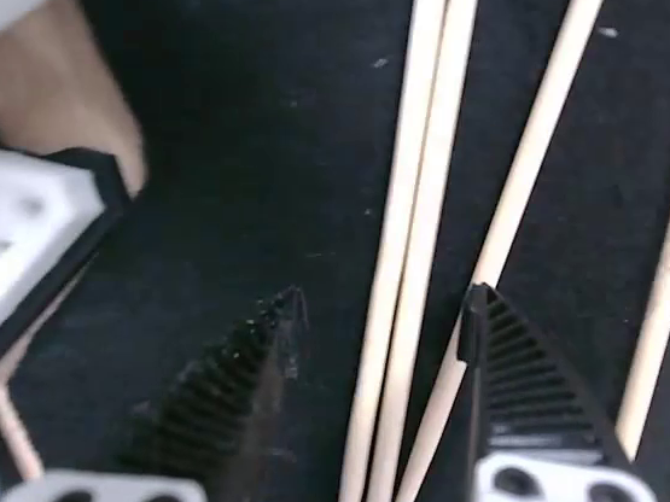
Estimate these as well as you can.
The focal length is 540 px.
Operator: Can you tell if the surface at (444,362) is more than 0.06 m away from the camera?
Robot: yes
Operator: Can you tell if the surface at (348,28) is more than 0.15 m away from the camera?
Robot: no
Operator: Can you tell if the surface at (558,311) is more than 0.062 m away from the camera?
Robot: yes
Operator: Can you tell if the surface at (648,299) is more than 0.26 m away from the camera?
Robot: no
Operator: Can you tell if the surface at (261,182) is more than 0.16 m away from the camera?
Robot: no
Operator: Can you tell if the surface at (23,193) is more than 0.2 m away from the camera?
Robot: no
